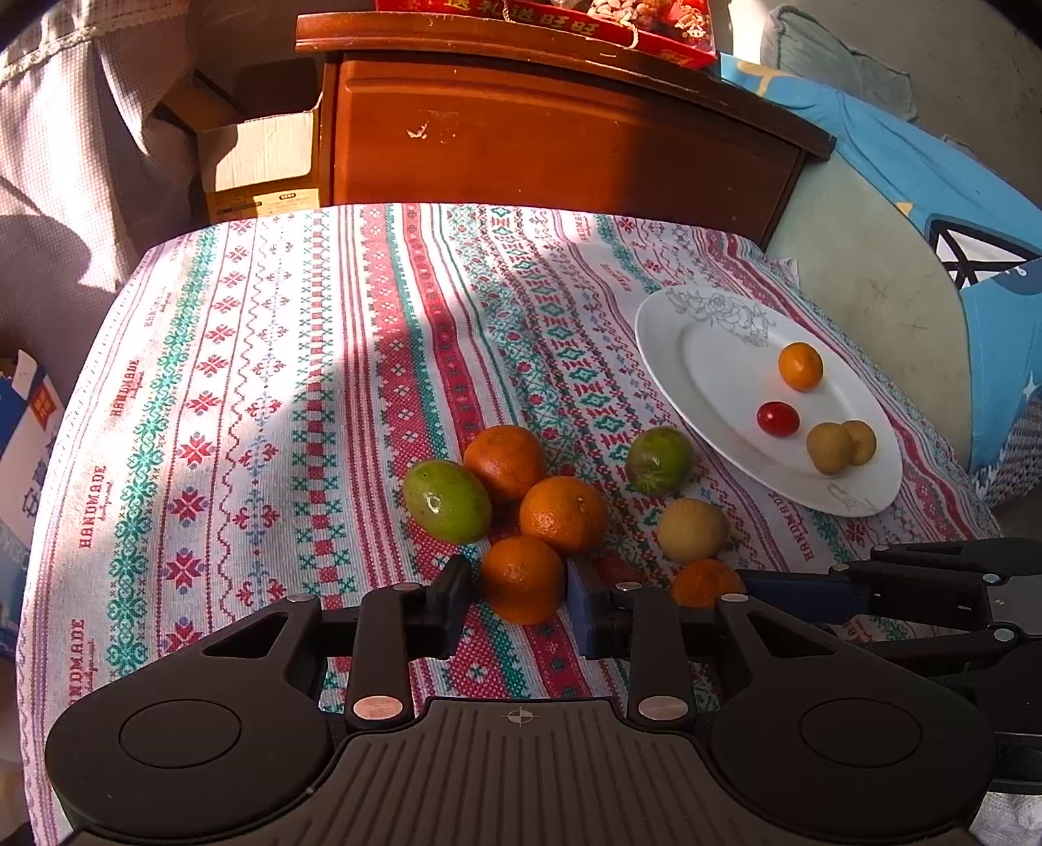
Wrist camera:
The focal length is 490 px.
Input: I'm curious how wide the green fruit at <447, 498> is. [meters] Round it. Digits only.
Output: 0.03
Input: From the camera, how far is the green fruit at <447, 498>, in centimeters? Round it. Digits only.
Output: 16
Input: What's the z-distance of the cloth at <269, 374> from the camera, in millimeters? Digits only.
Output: 211
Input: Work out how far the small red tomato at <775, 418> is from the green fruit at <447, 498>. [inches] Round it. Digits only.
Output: 7
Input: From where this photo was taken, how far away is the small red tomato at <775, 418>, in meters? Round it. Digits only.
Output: 0.24
